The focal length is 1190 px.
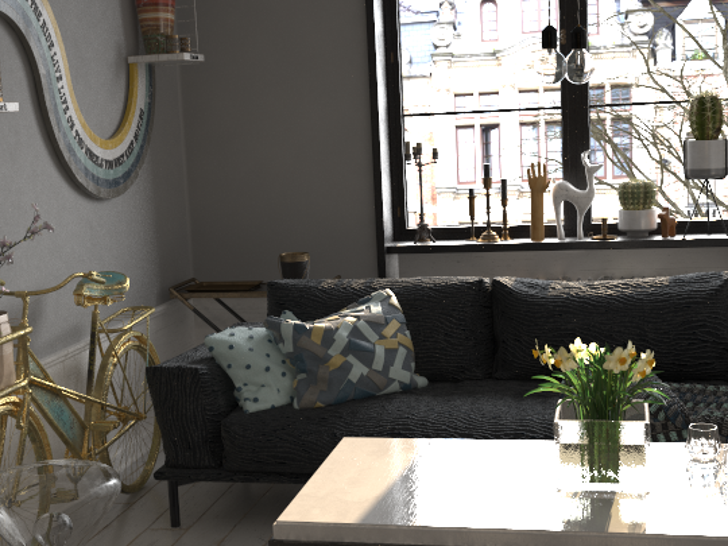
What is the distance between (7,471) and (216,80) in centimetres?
266

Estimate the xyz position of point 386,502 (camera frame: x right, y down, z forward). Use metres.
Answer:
(0.05, 0.54, 2.84)

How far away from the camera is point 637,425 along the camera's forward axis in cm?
280

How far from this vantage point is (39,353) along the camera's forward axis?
14.1 ft

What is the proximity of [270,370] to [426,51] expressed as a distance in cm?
3282

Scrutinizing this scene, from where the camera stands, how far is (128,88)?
513 cm

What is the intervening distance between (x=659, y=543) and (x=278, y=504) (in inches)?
82.7

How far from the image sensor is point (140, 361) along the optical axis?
520 centimetres

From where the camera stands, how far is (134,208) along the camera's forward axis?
203 inches

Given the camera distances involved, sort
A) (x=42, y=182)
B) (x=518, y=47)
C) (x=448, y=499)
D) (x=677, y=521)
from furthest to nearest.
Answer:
(x=518, y=47) → (x=42, y=182) → (x=448, y=499) → (x=677, y=521)

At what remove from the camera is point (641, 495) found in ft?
9.22

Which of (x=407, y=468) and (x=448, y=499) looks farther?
(x=407, y=468)

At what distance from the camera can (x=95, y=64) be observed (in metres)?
4.80

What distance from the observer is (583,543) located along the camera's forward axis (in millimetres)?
2590

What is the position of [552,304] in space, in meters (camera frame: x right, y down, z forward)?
(0.68, 0.11, 4.37)

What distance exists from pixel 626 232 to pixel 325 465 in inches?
112

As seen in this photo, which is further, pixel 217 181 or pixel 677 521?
pixel 217 181

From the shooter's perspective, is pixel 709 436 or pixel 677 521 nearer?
pixel 677 521

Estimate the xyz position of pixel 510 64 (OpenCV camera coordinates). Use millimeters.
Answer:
(4354, -6233, 35763)

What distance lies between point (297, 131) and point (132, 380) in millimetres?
1418

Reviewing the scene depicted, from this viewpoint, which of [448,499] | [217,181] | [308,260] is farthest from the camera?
[217,181]

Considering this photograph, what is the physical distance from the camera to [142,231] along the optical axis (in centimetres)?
525

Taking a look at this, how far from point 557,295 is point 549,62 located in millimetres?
1805
